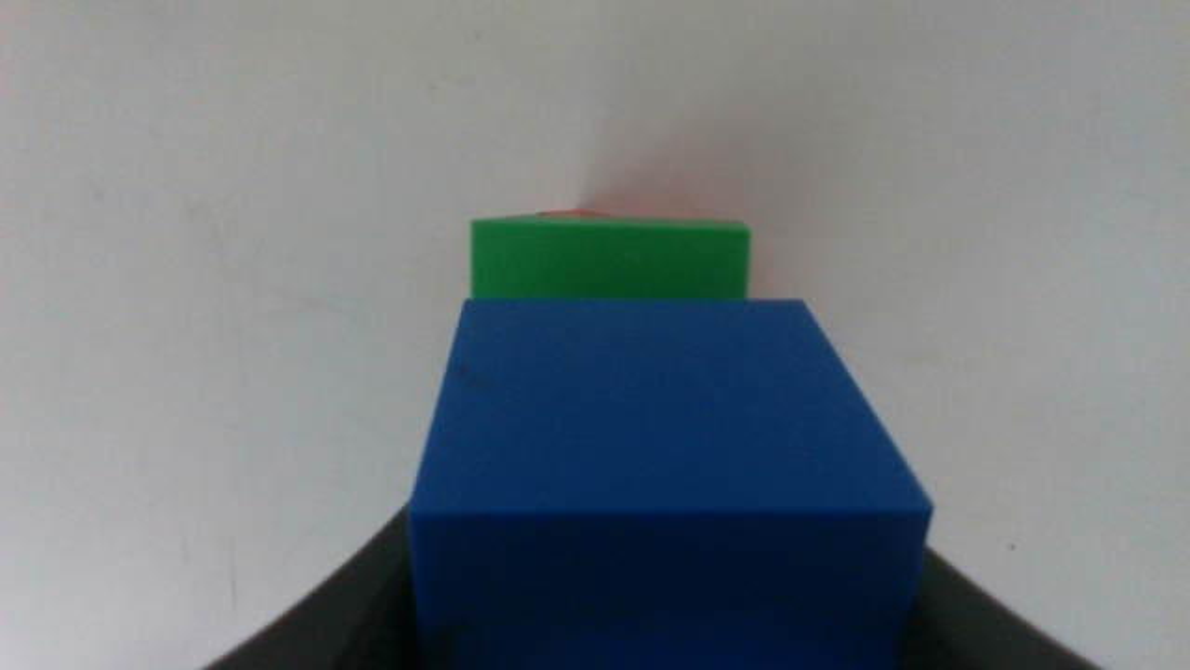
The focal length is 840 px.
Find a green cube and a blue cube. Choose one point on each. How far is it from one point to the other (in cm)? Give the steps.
Green cube: at (608, 259), depth ≈ 15.9 cm
Blue cube: at (664, 471), depth ≈ 8.4 cm
Difference across the image ≈ 2.8 cm
Depth difference = 15.9 - 8.4 = 7.5 cm
Straight-line distance = √(difference across the image² + depth difference²) = √(2.8² + 7.5²) = 8.0 cm
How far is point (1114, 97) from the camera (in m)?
0.230
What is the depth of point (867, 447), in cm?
9.1
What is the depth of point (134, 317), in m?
0.262
